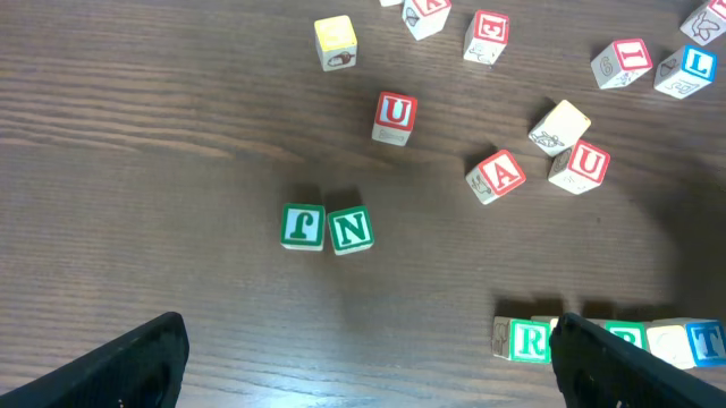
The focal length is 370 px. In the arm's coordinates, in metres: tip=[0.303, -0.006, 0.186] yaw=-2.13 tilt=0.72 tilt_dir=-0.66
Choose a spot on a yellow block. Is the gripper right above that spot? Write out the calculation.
Yellow block: pixel (334, 28)
Going straight down, the gripper lands at: (340, 314)
Error right in the picture ≈ -0.012 m
Error up in the picture ≈ 0.227 m
Picture right, in the arm's axes = (cos(yaw), sin(yaw)) = (cos(-2.13), sin(-2.13)) = (-0.531, -0.848)
Picture up, in the arm's axes = (-sin(yaw), cos(yaw)) = (0.848, -0.531)
Move = error right · picture right + error up · picture up = -0.012 · (-0.531, -0.848) + 0.227 · (0.848, -0.531) = (0.199, -0.110) m
New position = tip + move = (0.303, -0.006) + (0.199, -0.110) = (0.502, -0.116) m
Distance to move = √(0.199² + (-0.110)²) = 0.227 m
Lined up (within 0.02 m)? 0.227 ≥ 0.02, so no
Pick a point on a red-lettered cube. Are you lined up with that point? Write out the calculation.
Red-lettered cube: pixel (495, 177)
Going straight down, the gripper lands at: (340, 314)
Error right in the picture ≈ 0.116 m
Error up in the picture ≈ 0.103 m
Picture right, in the arm's axes = (cos(yaw), sin(yaw)) = (cos(-2.13), sin(-2.13)) = (-0.531, -0.848)
Picture up, in the arm's axes = (-sin(yaw), cos(yaw)) = (0.848, -0.531)
Move = error right · picture right + error up · picture up = 0.116 · (-0.531, -0.848) + 0.103 · (0.848, -0.531) = (0.026, -0.153) m
New position = tip + move = (0.303, -0.006) + (0.026, -0.153) = (0.329, -0.159) m
Distance to move = √(0.026² + (-0.153)²) = 0.155 m
Lined up (within 0.02 m)? 0.155 ≥ 0.02, so no
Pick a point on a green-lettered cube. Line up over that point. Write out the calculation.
Green-lettered cube: pixel (303, 217)
Going straight down, the gripper lands at: (340, 314)
Error right in the picture ≈ -0.030 m
Error up in the picture ≈ 0.069 m
Picture right, in the arm's axes = (cos(yaw), sin(yaw)) = (cos(-2.13), sin(-2.13)) = (-0.531, -0.848)
Picture up, in the arm's axes = (-sin(yaw), cos(yaw)) = (0.848, -0.531)
Move = error right · picture right + error up · picture up = -0.030 · (-0.531, -0.848) + 0.069 · (0.848, -0.531) = (0.074, -0.011) m
New position = tip + move = (0.303, -0.006) + (0.074, -0.011) = (0.377, -0.017) m
Distance to move = √(0.074² + (-0.011)²) = 0.075 m
Lined up before moving (within 0.02 m)? 0.075 ≥ 0.02, so no
